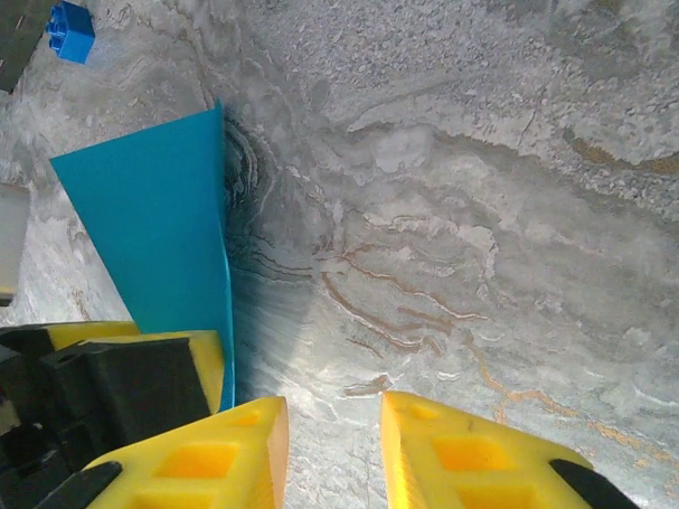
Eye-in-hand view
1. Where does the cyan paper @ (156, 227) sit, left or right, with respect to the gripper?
left
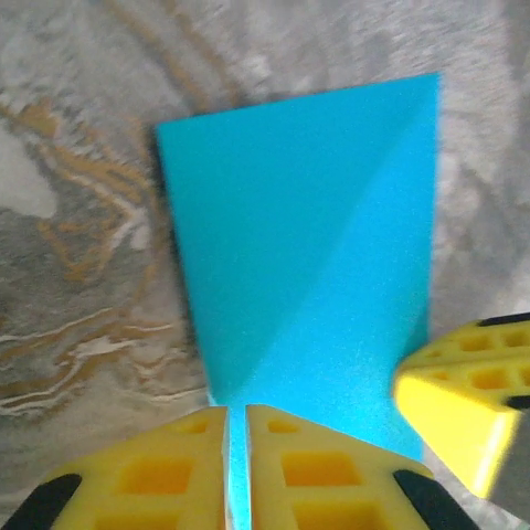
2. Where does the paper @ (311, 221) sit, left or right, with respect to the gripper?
right
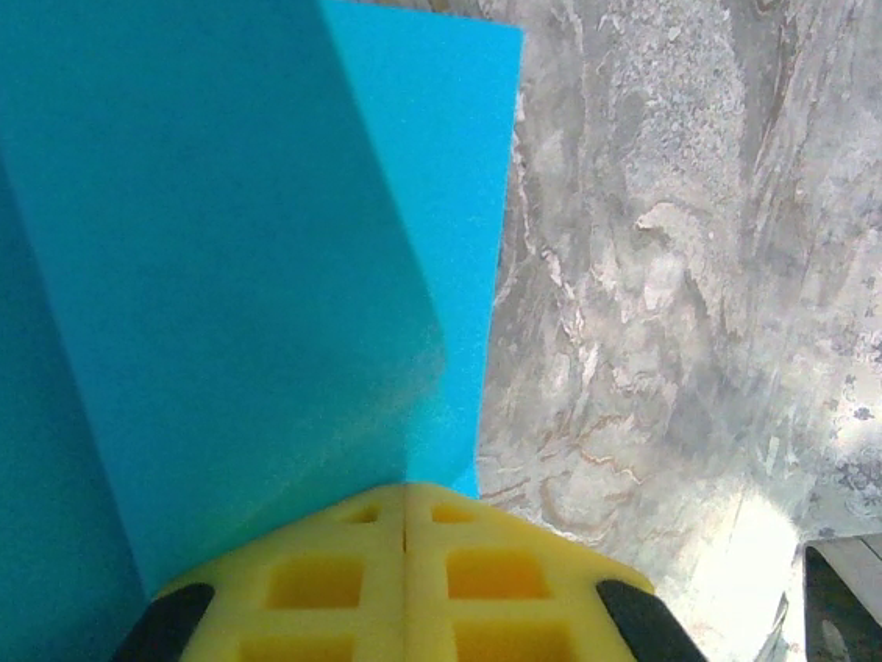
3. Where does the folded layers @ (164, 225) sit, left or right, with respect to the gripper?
left
